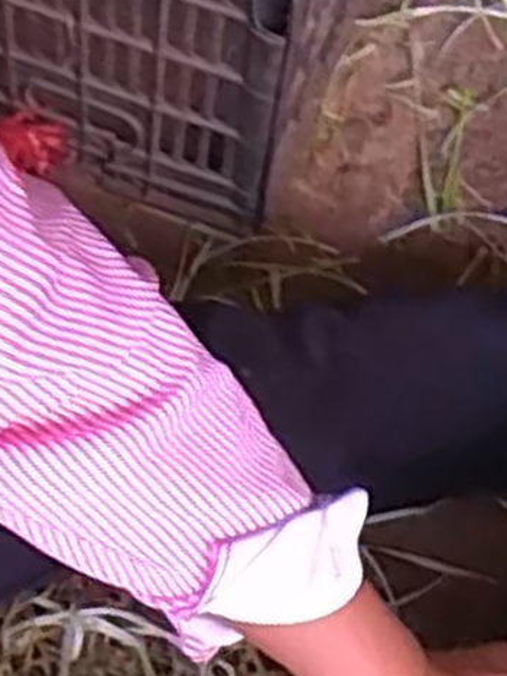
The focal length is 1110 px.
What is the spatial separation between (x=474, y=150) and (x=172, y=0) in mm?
349

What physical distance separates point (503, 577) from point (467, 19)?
59.0cm

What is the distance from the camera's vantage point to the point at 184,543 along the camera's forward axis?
435 millimetres

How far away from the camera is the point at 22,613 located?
702 millimetres

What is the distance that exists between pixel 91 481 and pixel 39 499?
1.9cm

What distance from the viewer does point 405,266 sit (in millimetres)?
918

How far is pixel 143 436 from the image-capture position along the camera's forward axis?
41.9 cm

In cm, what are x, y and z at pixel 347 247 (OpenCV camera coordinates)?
(7.8, -7.5, 92.3)

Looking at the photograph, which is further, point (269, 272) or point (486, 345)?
point (269, 272)

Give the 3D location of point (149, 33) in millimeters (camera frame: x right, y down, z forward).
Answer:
(-76, -221, 798)

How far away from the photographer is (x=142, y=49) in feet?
2.66

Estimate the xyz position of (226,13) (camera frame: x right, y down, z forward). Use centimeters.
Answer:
(-2.0, -22.4, 75.4)

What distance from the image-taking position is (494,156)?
98.6cm

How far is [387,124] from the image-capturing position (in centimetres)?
100.8

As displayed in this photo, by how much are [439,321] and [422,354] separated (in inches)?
1.12

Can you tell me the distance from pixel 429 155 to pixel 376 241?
0.12 m

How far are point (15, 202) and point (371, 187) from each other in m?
0.64

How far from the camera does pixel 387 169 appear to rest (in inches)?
38.38

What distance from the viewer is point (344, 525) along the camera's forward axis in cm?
46.4
